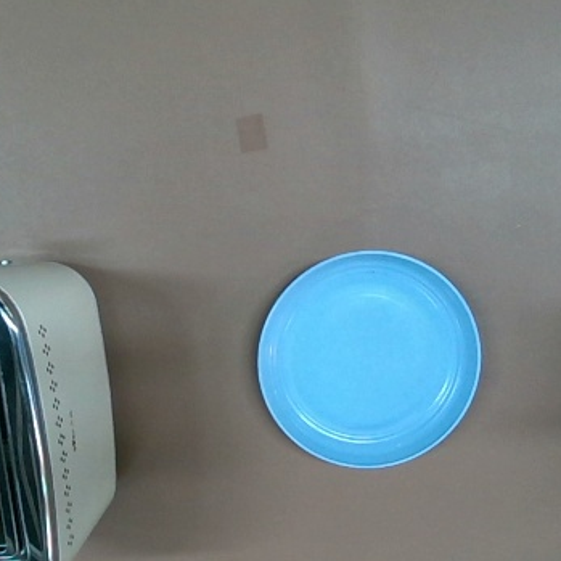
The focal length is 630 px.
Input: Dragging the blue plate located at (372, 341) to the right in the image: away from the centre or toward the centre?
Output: away from the centre
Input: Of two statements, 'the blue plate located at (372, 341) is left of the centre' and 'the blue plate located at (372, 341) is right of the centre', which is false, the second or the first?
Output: the first
